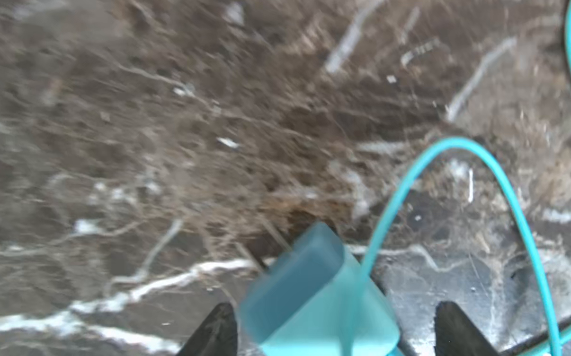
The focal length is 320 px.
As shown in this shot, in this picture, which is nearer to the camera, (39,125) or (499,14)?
(499,14)

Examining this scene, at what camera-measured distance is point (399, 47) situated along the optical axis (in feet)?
0.398

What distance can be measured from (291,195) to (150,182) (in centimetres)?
6.0

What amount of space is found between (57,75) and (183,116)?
56 millimetres

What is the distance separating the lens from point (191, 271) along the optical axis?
0.148 m

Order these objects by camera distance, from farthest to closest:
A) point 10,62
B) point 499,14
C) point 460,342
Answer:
point 10,62 > point 499,14 > point 460,342

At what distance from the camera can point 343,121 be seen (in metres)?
0.129

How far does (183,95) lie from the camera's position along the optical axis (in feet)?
0.456

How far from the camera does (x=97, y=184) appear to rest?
15.0 centimetres

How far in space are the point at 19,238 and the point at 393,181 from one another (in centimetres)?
16.2

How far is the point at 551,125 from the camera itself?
4.51 inches

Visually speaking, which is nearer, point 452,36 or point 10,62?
point 452,36

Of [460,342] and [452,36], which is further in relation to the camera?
[452,36]

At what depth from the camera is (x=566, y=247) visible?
4.71 inches

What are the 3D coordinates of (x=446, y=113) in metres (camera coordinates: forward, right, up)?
(0.121, 0.067, 0.025)

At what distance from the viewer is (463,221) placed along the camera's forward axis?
12.6 centimetres

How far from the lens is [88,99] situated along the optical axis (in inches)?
5.75

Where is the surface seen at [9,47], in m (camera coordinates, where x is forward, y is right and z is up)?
(0.149, -0.115, 0.053)

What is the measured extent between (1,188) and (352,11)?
16.5 cm

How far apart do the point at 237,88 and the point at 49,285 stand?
0.113 m

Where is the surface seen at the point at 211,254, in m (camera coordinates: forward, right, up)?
(0.145, -0.030, -0.029)

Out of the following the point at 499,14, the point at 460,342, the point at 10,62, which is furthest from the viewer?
the point at 10,62

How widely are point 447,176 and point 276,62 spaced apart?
3.32 inches
